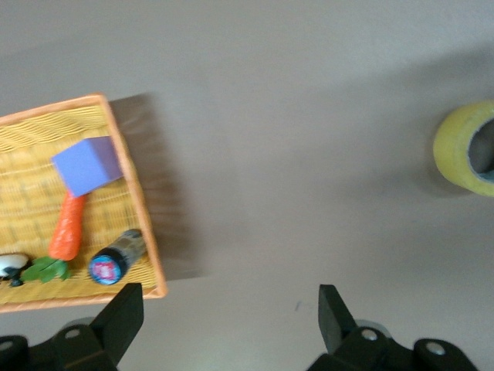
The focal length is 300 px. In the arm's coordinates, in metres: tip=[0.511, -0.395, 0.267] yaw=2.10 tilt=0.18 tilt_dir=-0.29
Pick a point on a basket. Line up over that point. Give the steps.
Basket: pixel (35, 134)
Spot straight below the gripper: (267, 192)
Error right in the image ≈ -0.330 m
Error up in the image ≈ 0.088 m
Image right, in the arm's axes = (cos(yaw), sin(yaw)) = (cos(2.10), sin(2.10)) = (-0.505, 0.863)
Image up, in the arm's axes = (-sin(yaw), cos(yaw)) = (-0.863, -0.505)
Move = error right × image right + error up × image up = -0.330 × (-0.505, 0.863) + 0.088 × (-0.863, -0.505) = (0.091, -0.329) m
New position = tip + move = (0.511, -0.395) + (0.091, -0.329) = (0.602, -0.724) m
Distance to move = √(0.091² + (-0.329)²) = 0.341 m
Lined up already (within 0.02 m)? 0.341 ≥ 0.02, so no
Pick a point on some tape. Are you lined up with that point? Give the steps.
Tape: pixel (461, 141)
Spot straight below the gripper: (267, 192)
Error right in the image ≈ 0.225 m
Error up in the image ≈ 0.074 m
Image right, in the arm's axes = (cos(yaw), sin(yaw)) = (cos(2.10), sin(2.10)) = (-0.505, 0.863)
Image up, in the arm's axes = (-sin(yaw), cos(yaw)) = (-0.863, -0.505)
Move = error right × image right + error up × image up = 0.225 × (-0.505, 0.863) + 0.074 × (-0.863, -0.505) = (-0.177, 0.157) m
New position = tip + move = (0.511, -0.395) + (-0.177, 0.157) = (0.334, -0.238) m
Distance to move = √((-0.177)² + 0.157²) = 0.237 m
Lined up (within 0.02 m)? 0.237 ≥ 0.02, so no
